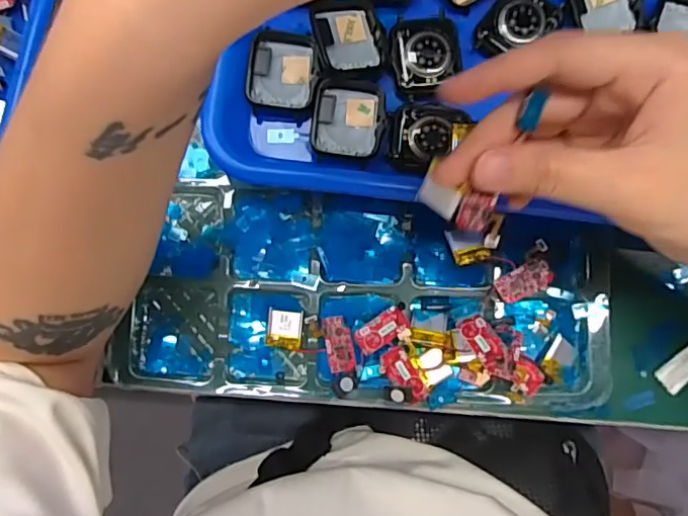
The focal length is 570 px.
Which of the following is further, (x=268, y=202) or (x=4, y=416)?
(x=268, y=202)

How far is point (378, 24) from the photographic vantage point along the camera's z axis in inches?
11.94

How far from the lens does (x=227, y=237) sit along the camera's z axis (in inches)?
12.11

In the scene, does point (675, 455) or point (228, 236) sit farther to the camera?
point (675, 455)

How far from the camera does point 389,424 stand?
0.454m

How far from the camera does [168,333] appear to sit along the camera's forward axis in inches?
12.01

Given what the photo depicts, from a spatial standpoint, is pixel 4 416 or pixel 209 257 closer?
pixel 4 416

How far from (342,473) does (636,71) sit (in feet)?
0.929

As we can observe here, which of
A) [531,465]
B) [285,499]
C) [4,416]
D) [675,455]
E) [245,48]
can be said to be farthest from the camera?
[675,455]

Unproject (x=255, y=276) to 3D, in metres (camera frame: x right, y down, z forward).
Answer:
(-0.048, 0.010, 0.305)

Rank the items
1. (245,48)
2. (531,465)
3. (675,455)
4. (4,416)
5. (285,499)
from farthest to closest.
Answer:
1. (675,455)
2. (531,465)
3. (285,499)
4. (245,48)
5. (4,416)

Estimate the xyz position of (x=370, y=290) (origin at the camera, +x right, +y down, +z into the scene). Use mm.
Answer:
(14, 17, 302)

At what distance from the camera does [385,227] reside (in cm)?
30.8

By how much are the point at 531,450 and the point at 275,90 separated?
0.322m

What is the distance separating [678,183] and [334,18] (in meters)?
0.186

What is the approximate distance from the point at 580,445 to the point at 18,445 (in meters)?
0.388

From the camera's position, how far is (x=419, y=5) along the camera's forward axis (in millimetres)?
309

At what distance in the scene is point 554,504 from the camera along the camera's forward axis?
0.414 m

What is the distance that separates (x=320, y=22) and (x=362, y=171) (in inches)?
3.18

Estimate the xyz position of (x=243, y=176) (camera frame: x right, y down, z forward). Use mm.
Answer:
(-50, -41, 282)

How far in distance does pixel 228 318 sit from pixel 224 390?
3.8 cm

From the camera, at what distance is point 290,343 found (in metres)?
0.302

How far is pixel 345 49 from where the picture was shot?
302 millimetres
